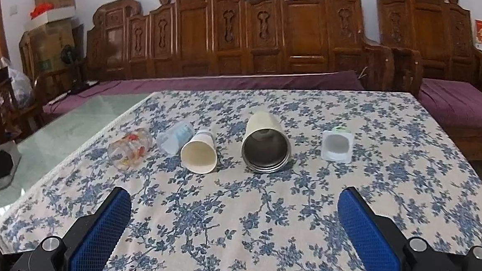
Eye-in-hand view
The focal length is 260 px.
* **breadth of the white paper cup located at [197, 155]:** 7.0 cm
